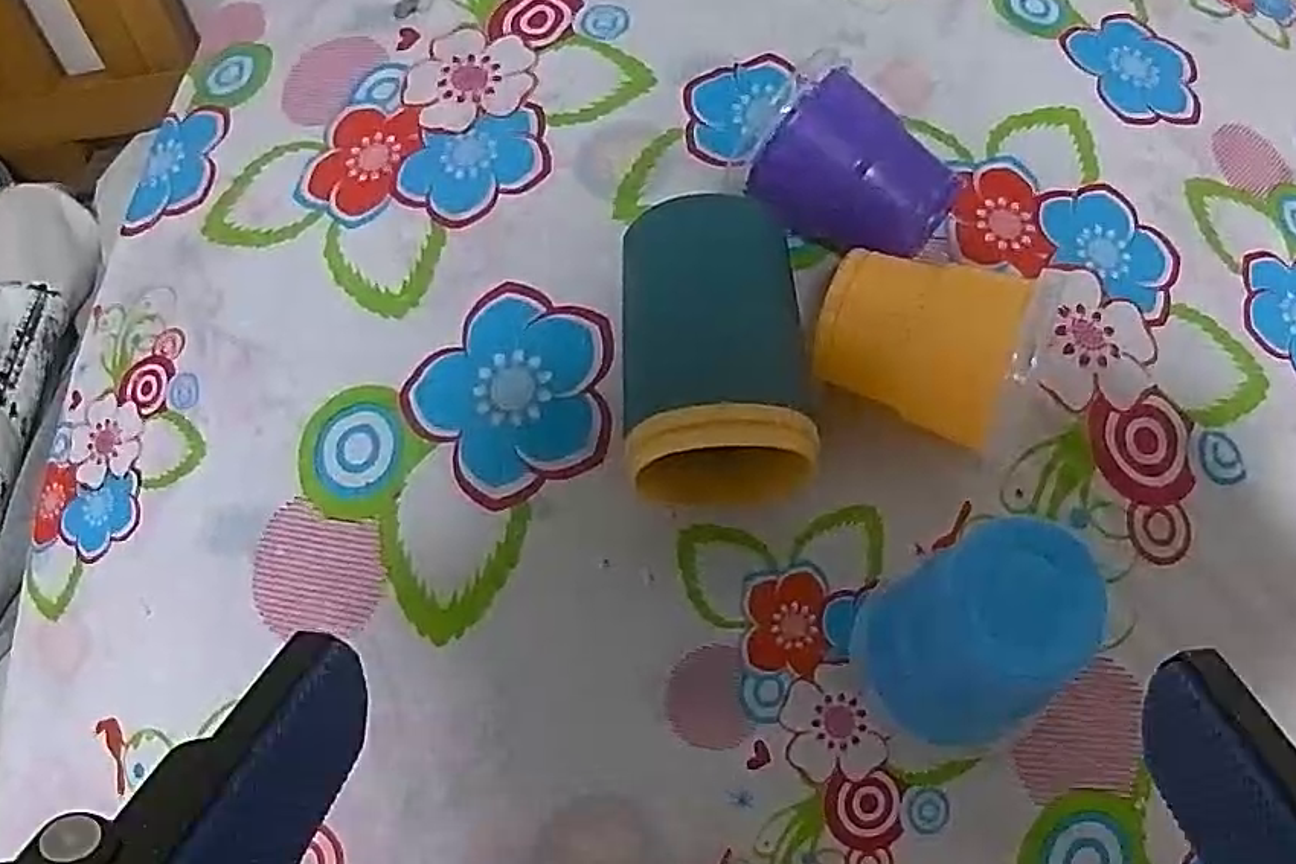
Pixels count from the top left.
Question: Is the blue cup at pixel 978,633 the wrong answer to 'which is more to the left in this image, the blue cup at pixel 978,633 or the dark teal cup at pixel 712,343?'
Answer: Yes.

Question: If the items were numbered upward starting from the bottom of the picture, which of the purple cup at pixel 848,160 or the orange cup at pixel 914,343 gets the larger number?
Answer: The purple cup.

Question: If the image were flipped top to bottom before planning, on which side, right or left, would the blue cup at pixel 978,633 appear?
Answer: Right.

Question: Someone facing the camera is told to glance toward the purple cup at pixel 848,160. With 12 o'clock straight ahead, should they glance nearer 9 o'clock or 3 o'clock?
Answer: 9 o'clock.

